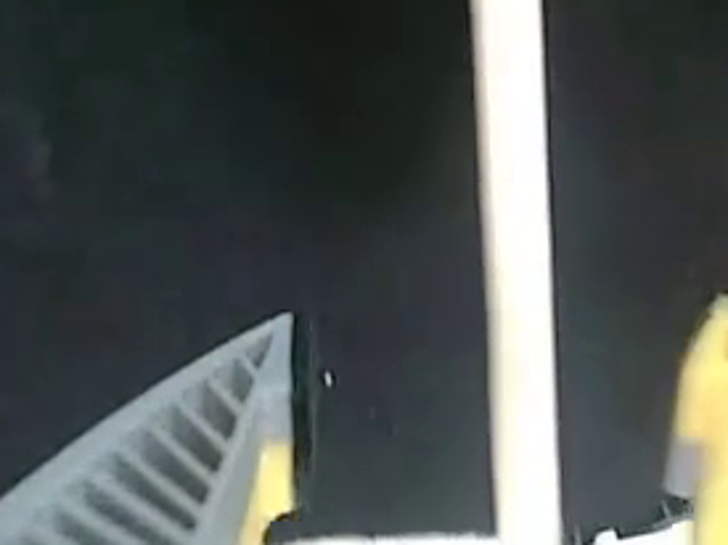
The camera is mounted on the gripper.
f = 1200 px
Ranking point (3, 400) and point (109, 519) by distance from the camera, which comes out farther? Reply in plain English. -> Point (3, 400), I'd say.
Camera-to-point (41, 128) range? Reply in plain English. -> That's 4.5 in.
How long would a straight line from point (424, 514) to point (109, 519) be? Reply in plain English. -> Approximately 5.2 in.
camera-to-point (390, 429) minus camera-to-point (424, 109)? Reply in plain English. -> It's 2.7 in deeper.
